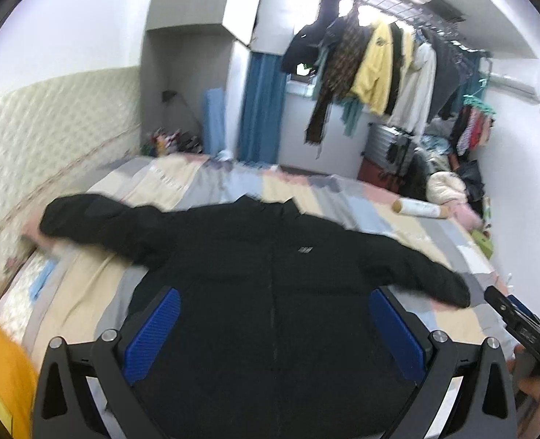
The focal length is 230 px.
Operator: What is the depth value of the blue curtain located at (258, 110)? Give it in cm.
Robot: about 196.0 centimeters
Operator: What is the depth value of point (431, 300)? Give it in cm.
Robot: about 50.1 centimeters
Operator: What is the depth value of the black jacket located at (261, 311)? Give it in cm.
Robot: about 40.4 centimeters
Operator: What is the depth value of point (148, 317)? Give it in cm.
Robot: about 7.8 centimeters
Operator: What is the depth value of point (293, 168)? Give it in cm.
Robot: about 238.8 centimeters
